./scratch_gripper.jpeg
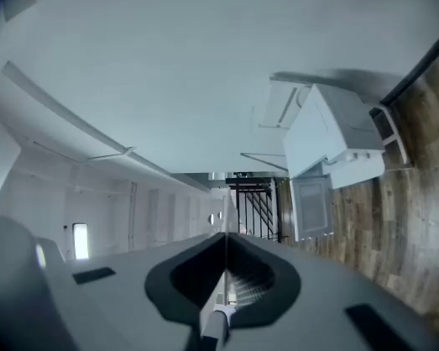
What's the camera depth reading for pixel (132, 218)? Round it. 2.6 metres
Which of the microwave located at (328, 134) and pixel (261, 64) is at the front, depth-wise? the microwave located at (328, 134)
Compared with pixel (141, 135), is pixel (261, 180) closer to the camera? no
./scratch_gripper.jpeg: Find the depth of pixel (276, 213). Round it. 2.6 metres
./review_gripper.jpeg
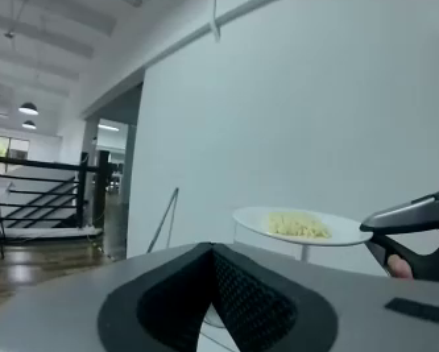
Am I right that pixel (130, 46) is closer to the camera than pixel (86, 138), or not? yes
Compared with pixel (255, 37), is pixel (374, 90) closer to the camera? yes
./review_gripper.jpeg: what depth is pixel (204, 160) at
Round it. 1.2 metres
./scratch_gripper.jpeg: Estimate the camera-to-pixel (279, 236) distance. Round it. 2.4 metres
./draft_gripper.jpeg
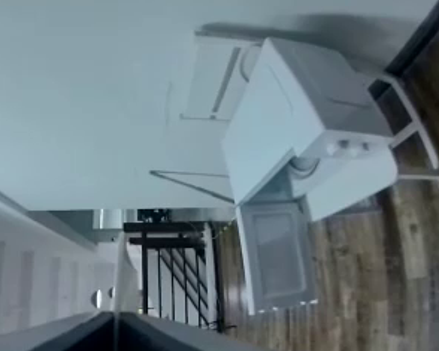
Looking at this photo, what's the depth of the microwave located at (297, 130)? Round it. 0.5 metres
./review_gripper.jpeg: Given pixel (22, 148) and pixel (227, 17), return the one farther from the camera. pixel (22, 148)
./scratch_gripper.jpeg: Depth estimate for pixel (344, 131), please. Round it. 0.3 metres
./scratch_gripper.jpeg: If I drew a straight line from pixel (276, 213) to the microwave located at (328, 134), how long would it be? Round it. 2.6 metres
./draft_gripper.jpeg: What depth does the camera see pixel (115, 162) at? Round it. 1.1 metres
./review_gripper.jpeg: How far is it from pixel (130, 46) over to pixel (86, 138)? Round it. 2.8 metres
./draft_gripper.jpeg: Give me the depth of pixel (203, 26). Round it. 0.6 metres
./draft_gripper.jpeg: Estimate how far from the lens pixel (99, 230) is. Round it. 4.4 metres
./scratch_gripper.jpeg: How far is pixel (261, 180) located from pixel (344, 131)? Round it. 2.7 metres
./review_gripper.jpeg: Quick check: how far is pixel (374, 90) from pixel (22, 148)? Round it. 8.4 metres
